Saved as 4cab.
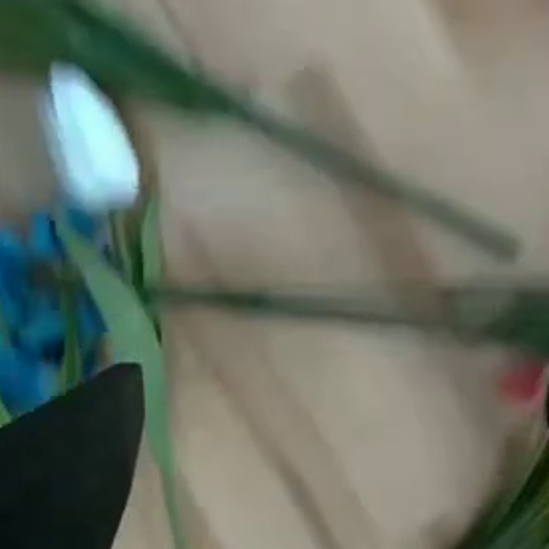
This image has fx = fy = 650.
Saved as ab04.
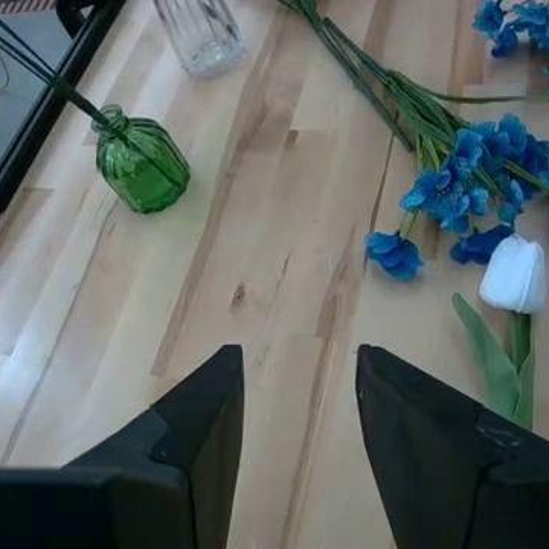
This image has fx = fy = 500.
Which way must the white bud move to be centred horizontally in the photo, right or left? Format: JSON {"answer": "left"}
